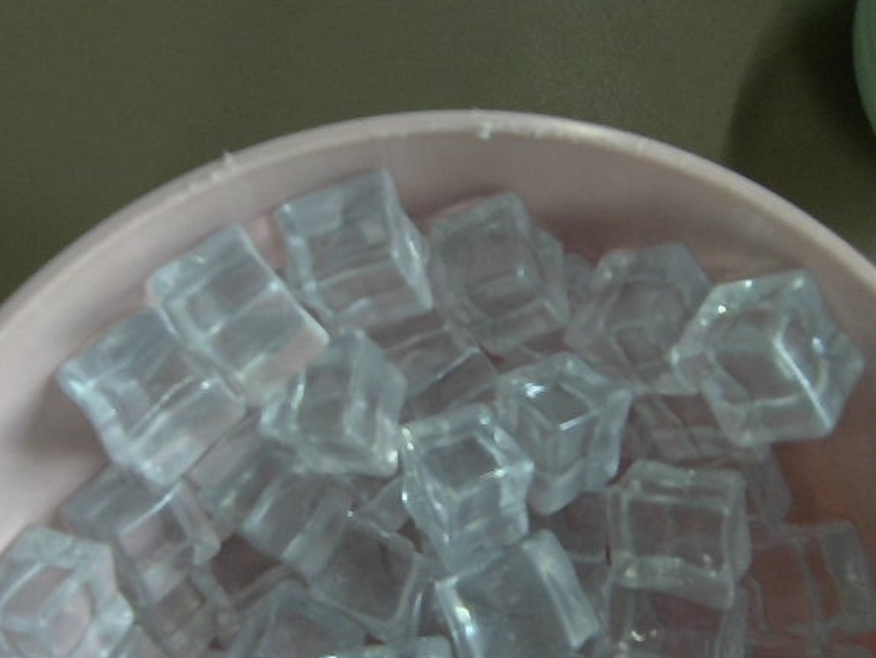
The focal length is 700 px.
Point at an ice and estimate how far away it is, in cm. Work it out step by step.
Pixel: (155, 401)
Edges: (93, 341), (201, 452)
Span in the image = sqrt((201 - 93)**2 + (452 - 341)**2) = 155 px
True span ~ 2.9 cm
Depth = focal length * true span / span in the image = 700 * 2.9 / 155 = 13.1 cm
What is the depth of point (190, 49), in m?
0.217
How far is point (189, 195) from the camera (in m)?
0.113
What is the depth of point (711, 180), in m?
0.119
